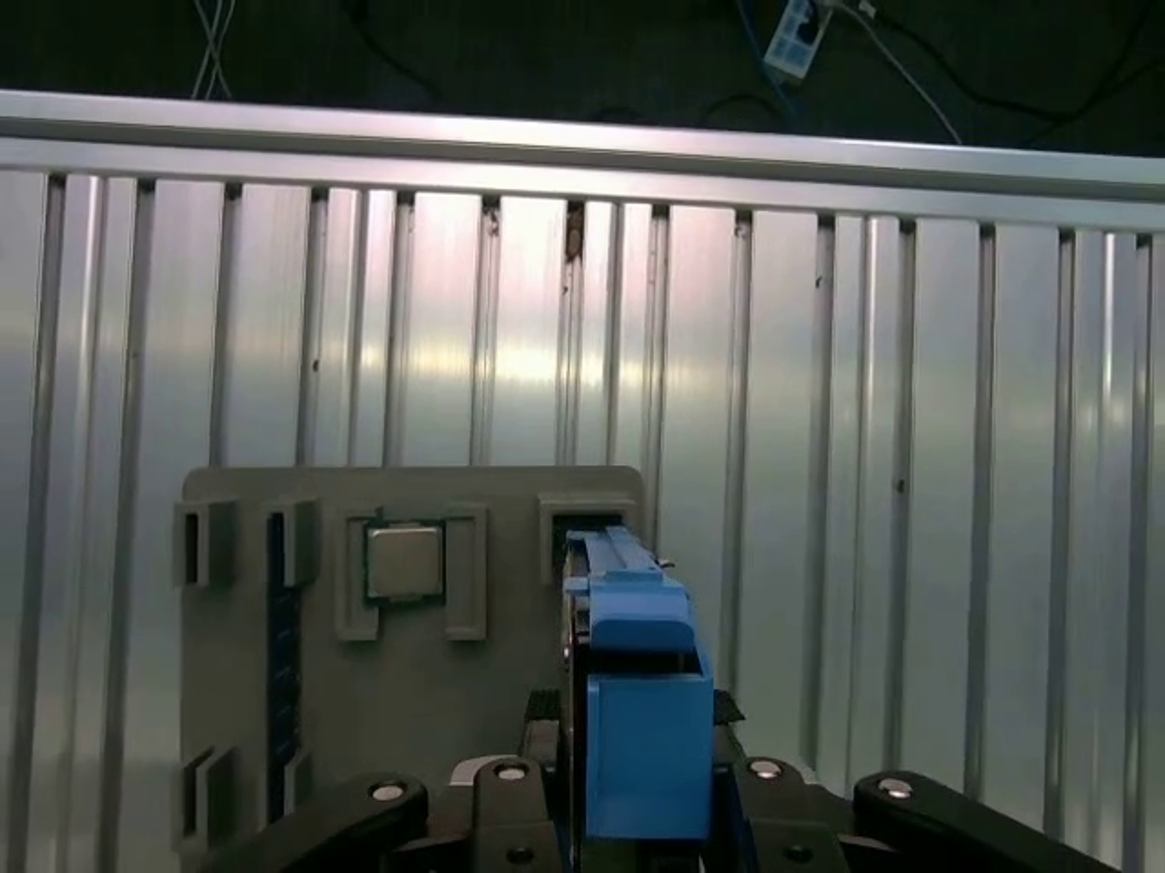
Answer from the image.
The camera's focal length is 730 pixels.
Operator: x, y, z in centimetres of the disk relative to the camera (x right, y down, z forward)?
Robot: (1.0, 4.1, 12.1)
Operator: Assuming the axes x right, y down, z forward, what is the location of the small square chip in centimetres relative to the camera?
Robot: (-7.5, 5.1, 31.4)
